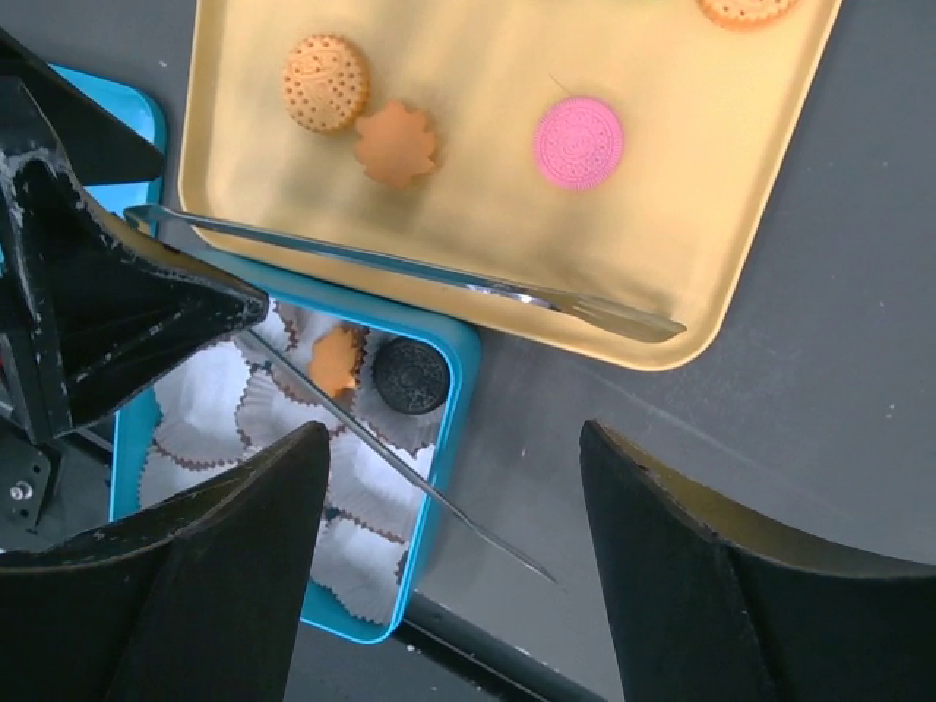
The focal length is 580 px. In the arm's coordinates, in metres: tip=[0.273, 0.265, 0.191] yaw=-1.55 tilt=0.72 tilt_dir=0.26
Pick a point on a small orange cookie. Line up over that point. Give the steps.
Small orange cookie: at (395, 149)
Where the gripper would land: (521, 338)
Error right in the picture ≈ -0.065 m
Error up in the picture ≈ 0.099 m
Picture right, in the arm's axes = (cos(yaw), sin(yaw)) = (cos(-1.55), sin(-1.55)) = (0.021, -1.000)
Picture up, in the arm's axes = (-sin(yaw), cos(yaw)) = (1.000, 0.021)
Move = error right * picture right + error up * picture up = -0.065 * (0.021, -1.000) + 0.099 * (1.000, 0.021) = (0.098, 0.067) m
Target = tip + move = (0.273, 0.265) + (0.098, 0.067) = (0.371, 0.332) m
Length of the move = sqrt(0.098^2 + 0.067^2) = 0.119 m
Lined up before the move (within 0.02 m)? 0.119 >= 0.02, so no
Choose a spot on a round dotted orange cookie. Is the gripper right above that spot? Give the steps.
Round dotted orange cookie: at (326, 84)
Where the gripper would land: (521, 338)
Error right in the picture ≈ -0.103 m
Error up in the picture ≈ 0.134 m
Picture right, in the arm's axes = (cos(yaw), sin(yaw)) = (cos(-1.55), sin(-1.55)) = (0.021, -1.000)
Picture up, in the arm's axes = (-sin(yaw), cos(yaw)) = (1.000, 0.021)
Move = error right * picture right + error up * picture up = -0.103 * (0.021, -1.000) + 0.134 * (1.000, 0.021) = (0.132, 0.106) m
Target = tip + move = (0.273, 0.265) + (0.132, 0.106) = (0.405, 0.371) m
Length of the move = sqrt(0.132^2 + 0.106^2) = 0.169 m
Lined up (within 0.02 m)? 0.169 >= 0.02, so no
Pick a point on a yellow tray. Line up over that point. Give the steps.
Yellow tray: at (707, 98)
Where the gripper would land: (521, 338)
Error right in the picture ≈ 0.088 m
Error up in the picture ≈ 0.121 m
Picture right, in the arm's axes = (cos(yaw), sin(yaw)) = (cos(-1.55), sin(-1.55)) = (0.021, -1.000)
Picture up, in the arm's axes = (-sin(yaw), cos(yaw)) = (1.000, 0.021)
Move = error right * picture right + error up * picture up = 0.088 * (0.021, -1.000) + 0.121 * (1.000, 0.021) = (0.123, -0.085) m
Target = tip + move = (0.273, 0.265) + (0.123, -0.085) = (0.396, 0.180) m
Length of the move = sqrt(0.123^2 + (-0.085)^2) = 0.150 m
Lined up before the move (within 0.02 m)? 0.150 >= 0.02, so no
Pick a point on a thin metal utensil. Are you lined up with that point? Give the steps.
Thin metal utensil: at (632, 322)
Where the gripper would land: (521, 338)
Error right in the picture ≈ 0.058 m
Error up in the picture ≈ 0.013 m
Picture right, in the arm's axes = (cos(yaw), sin(yaw)) = (cos(-1.55), sin(-1.55)) = (0.021, -1.000)
Picture up, in the arm's axes = (-sin(yaw), cos(yaw)) = (1.000, 0.021)
Move = error right * picture right + error up * picture up = 0.058 * (0.021, -1.000) + 0.013 * (1.000, 0.021) = (0.014, -0.058) m
Target = tip + move = (0.273, 0.265) + (0.014, -0.058) = (0.287, 0.207) m
Length of the move = sqrt(0.014^2 + (-0.058)^2) = 0.060 m
Lined up (within 0.02 m)? 0.060 >= 0.02, so no
